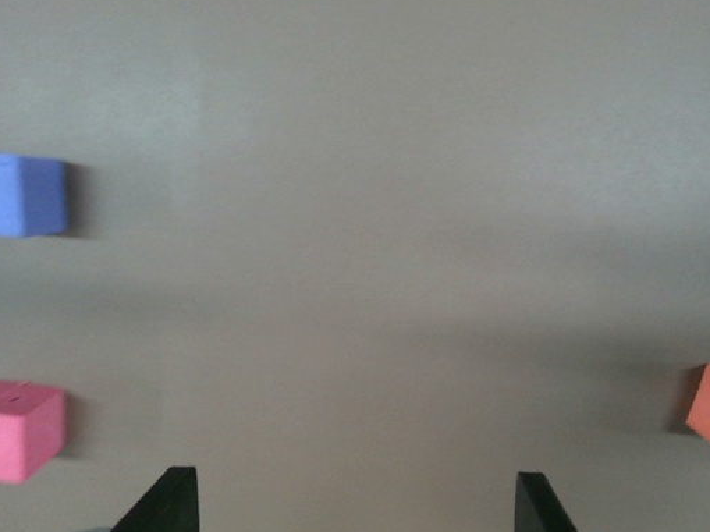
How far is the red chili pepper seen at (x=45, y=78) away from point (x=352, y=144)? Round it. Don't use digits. not in the image
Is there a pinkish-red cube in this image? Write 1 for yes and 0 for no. 1
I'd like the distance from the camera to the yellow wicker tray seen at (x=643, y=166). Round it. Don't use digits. not in view
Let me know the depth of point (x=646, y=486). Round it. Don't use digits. fifty centimetres
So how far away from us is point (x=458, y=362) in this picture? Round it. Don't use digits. forty-eight centimetres
